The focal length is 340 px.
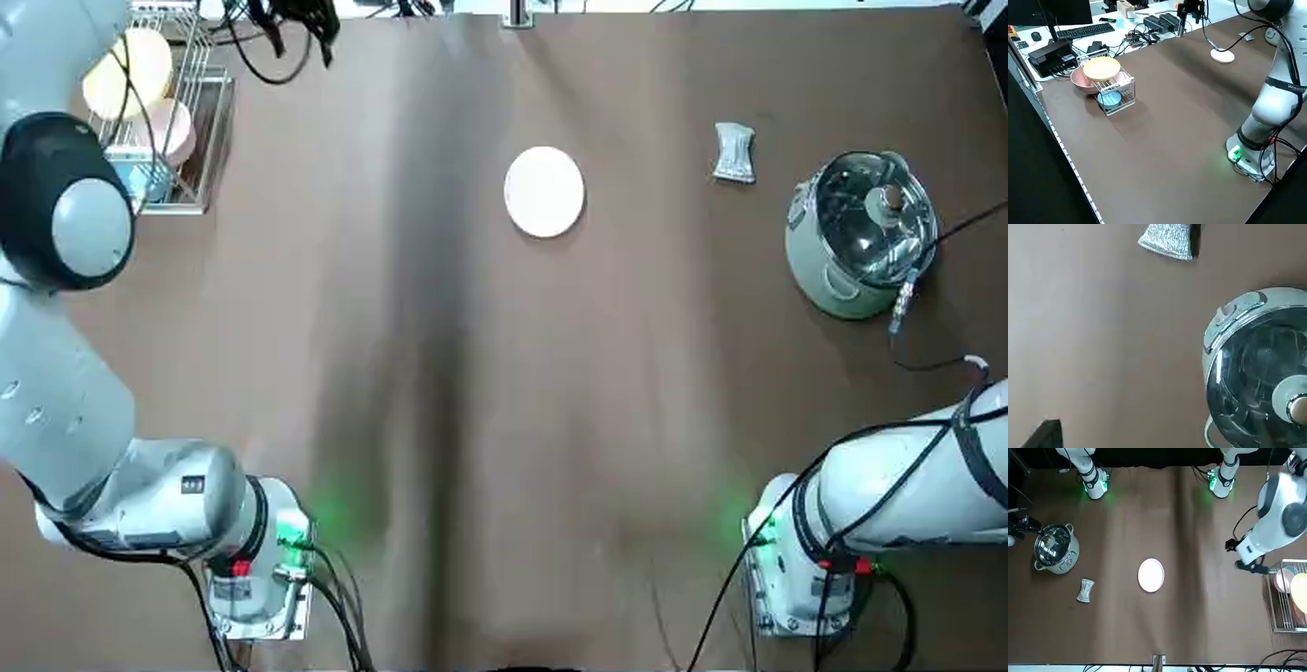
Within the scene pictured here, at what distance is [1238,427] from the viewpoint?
1.730 ft

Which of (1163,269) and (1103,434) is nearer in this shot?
(1163,269)

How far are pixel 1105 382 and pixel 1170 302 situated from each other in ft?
0.649

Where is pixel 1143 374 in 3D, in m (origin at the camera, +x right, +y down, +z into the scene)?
(-0.025, 0.070, 0.630)

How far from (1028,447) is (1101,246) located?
0.483 m

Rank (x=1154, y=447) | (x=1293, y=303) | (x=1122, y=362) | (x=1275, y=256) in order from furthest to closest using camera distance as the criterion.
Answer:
(x=1154, y=447)
(x=1122, y=362)
(x=1275, y=256)
(x=1293, y=303)

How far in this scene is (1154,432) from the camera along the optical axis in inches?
26.17

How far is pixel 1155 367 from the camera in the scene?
622 millimetres

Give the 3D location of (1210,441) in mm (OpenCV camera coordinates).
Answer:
(84, 163, 534)

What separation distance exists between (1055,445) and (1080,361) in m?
0.505

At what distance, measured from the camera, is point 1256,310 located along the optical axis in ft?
1.471

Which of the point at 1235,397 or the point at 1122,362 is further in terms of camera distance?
the point at 1122,362

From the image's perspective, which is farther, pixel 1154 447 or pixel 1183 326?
pixel 1154 447

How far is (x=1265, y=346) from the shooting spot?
0.561 metres

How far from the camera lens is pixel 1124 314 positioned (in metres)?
0.598

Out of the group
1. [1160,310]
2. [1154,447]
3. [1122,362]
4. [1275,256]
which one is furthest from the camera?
[1154,447]

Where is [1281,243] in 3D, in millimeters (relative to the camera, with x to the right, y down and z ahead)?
(203, -151, 526)

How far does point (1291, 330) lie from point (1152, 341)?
239mm

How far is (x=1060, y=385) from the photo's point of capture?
2.158 feet

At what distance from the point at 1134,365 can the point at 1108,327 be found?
3.33 inches

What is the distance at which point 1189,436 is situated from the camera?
0.658 metres

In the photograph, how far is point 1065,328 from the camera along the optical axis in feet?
2.037

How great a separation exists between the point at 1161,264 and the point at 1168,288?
43mm
